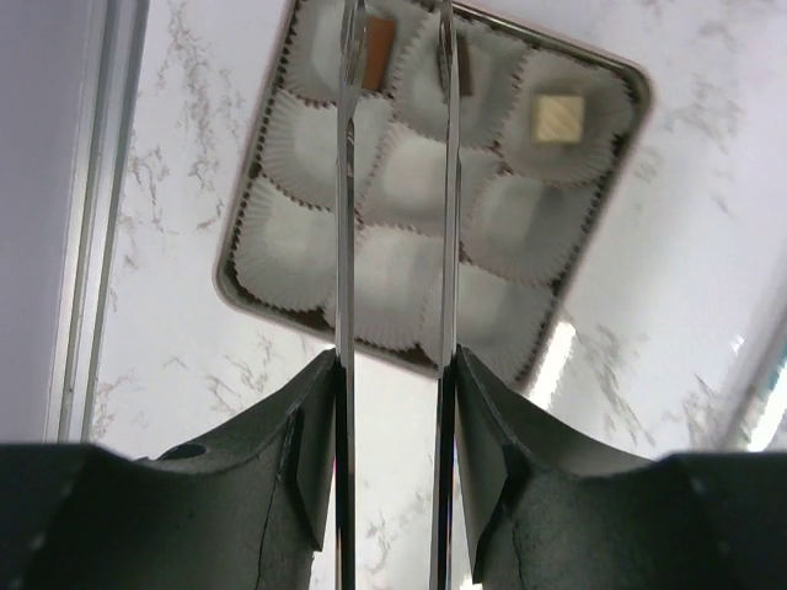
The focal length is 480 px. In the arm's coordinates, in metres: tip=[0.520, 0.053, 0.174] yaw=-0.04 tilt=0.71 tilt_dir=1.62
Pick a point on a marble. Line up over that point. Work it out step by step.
Marble: pixel (654, 328)
Where the gripper would land: (415, 286)
Gap right in the picture ≈ 0.150 m
Gap up in the picture ≈ -0.030 m
Picture right, in the arm's axes = (cos(yaw), sin(yaw)) = (cos(-0.04), sin(-0.04)) = (0.999, -0.040)
Picture up, in the arm's axes = (-sin(yaw), cos(yaw)) = (0.040, 0.999)
Move = gap right × picture right + gap up × picture up = 0.150 × (0.999, -0.040) + (-0.030) × (0.040, 0.999) = (0.149, -0.036) m
New position = tip + move = (0.520, 0.053) + (0.149, -0.036) = (0.669, 0.017) m
Length of the move = √(0.149² + (-0.036)²) = 0.153 m
Lined up before the move (within 0.02 m)? 0.153 ≥ 0.02, so no
